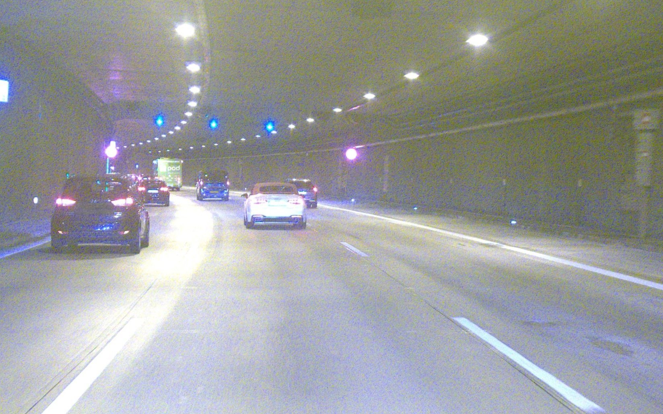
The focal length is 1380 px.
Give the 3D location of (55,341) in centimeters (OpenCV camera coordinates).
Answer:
(-259, 126, 1297)

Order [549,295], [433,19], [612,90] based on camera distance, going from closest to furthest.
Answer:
[549,295] → [433,19] → [612,90]

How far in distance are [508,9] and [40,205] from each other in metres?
19.2

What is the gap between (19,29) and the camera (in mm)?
33391

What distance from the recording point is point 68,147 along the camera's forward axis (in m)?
48.5

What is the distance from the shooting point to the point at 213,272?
22512 millimetres

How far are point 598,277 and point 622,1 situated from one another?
6.06m

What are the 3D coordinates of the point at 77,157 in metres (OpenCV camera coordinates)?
(-9.58, -1.87, 51.92)

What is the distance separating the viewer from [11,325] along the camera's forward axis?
559 inches

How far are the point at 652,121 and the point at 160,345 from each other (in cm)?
2294

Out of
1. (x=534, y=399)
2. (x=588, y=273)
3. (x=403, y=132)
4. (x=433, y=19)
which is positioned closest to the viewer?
(x=534, y=399)

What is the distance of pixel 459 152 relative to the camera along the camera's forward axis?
61.8 meters

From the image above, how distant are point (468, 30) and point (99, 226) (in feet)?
33.9

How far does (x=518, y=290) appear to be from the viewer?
1955 centimetres

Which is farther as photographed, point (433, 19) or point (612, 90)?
point (612, 90)

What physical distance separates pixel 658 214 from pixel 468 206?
25.8m

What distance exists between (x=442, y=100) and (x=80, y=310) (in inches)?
1664

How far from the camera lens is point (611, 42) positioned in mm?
32487

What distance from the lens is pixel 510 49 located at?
115 feet

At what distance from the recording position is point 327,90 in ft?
182

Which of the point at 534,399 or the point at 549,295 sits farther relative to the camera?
the point at 549,295

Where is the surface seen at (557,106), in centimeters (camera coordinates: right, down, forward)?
(707, -313, 4336)

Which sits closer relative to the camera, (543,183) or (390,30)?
(390,30)
